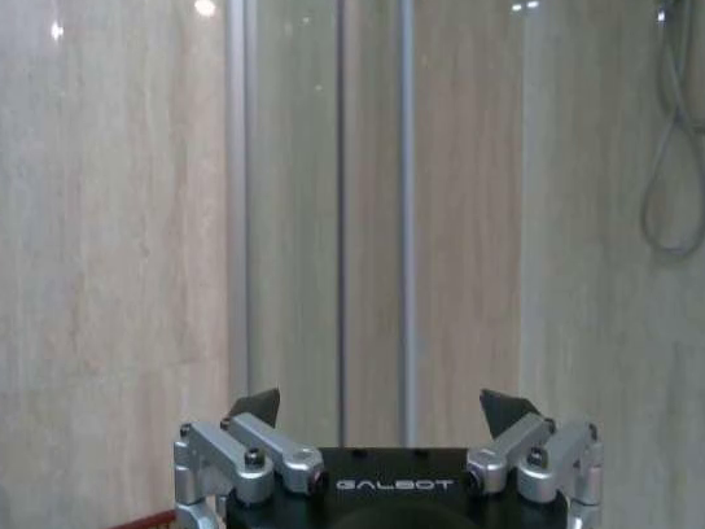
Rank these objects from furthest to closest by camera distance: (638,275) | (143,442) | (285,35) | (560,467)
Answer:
1. (638,275)
2. (285,35)
3. (143,442)
4. (560,467)

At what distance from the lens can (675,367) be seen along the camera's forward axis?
0.899 m

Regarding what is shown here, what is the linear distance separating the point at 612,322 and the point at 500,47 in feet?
2.050

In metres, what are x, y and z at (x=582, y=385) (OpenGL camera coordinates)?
(0.591, -0.233, -1.070)

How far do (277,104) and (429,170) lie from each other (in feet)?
1.375

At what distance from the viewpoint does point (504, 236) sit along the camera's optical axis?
1204mm

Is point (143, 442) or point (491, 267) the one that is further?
point (491, 267)

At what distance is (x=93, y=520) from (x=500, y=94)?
3.904 ft

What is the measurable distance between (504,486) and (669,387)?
40.17 inches

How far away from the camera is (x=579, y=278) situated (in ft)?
3.532

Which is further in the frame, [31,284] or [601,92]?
[601,92]

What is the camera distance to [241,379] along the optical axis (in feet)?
2.598

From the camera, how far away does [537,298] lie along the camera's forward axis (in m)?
1.178

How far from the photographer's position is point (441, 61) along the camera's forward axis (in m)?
1.071

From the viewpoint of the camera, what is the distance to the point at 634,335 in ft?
3.183

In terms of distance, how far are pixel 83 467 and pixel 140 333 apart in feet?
0.604

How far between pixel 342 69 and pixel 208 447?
0.400 m

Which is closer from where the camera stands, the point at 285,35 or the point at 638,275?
the point at 285,35

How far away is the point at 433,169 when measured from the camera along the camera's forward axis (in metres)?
1.069

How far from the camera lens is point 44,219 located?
668mm

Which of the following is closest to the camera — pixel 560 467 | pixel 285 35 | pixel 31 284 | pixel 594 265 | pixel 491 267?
pixel 560 467

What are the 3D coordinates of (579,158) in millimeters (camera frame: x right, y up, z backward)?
(590, 206, -1080)

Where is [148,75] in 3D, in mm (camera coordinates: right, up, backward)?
(-353, 245, -732)
